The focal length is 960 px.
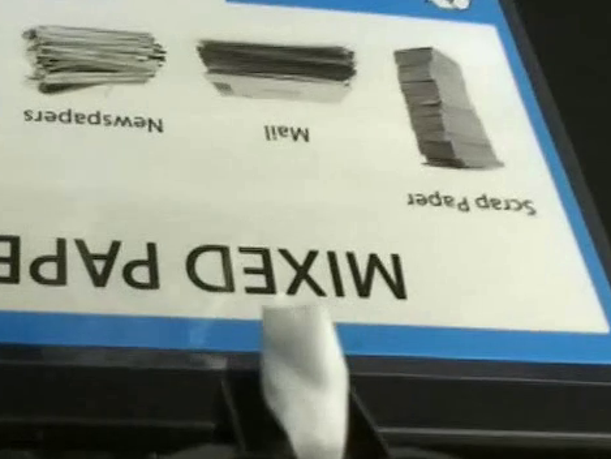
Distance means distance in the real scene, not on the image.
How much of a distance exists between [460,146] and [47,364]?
0.575 ft

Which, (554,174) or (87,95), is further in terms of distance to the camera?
(554,174)

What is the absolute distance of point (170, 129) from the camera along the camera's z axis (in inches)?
12.85

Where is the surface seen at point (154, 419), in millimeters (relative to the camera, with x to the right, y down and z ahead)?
(-41, 53, 260)

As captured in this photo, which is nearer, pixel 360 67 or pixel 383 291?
pixel 383 291

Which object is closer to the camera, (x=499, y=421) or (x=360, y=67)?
(x=499, y=421)

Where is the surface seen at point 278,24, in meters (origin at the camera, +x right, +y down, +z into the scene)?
(-0.012, -0.078, 0.376)

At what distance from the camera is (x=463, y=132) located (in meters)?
0.367

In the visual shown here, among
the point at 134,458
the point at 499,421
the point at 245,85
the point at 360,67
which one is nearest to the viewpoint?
the point at 134,458

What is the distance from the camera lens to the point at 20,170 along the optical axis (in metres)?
0.296

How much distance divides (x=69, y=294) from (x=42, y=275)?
1.0 cm

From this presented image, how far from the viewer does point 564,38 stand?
41.9 centimetres

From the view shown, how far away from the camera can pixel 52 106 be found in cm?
31.7

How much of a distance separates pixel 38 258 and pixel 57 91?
7.1 cm

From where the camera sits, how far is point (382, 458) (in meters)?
0.144

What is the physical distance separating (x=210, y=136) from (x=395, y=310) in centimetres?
8.6

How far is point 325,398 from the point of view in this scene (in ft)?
0.512

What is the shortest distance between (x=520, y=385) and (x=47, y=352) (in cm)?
14.3

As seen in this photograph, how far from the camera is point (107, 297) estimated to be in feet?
0.911

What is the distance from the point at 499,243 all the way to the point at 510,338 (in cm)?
3.8

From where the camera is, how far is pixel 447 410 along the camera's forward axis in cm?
29.2

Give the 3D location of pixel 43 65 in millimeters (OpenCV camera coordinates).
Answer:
(-91, -58, 327)

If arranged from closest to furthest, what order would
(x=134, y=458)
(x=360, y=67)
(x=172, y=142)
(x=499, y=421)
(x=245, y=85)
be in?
(x=134, y=458) → (x=499, y=421) → (x=172, y=142) → (x=245, y=85) → (x=360, y=67)
